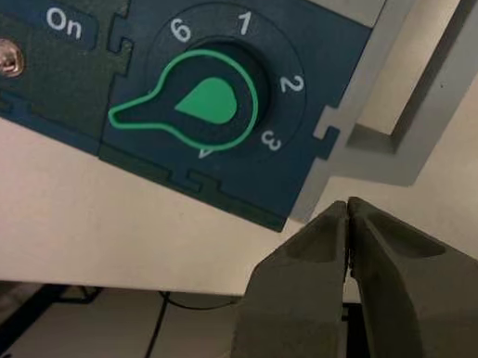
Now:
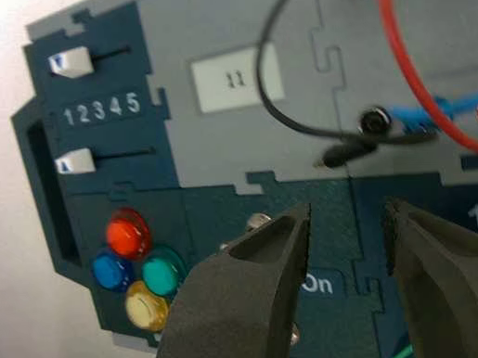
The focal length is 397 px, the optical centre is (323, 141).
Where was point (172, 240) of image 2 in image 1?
out of view
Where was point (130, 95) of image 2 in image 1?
out of view
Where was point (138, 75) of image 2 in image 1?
out of view
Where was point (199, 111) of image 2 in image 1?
out of view
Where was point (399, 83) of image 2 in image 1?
out of view
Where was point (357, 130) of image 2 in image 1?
out of view
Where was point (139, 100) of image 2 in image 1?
out of view
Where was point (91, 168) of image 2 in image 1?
out of view
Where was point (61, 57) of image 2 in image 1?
out of view
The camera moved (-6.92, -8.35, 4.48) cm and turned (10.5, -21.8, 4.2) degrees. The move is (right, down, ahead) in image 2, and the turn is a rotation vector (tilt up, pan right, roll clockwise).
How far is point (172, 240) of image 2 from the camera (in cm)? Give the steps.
In image 1: out of view, so can't triangulate
Depth by eye ≈ 22.6 cm
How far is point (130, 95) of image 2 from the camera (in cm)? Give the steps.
In image 1: out of view, so can't triangulate
Depth by eye ≈ 21.8 cm
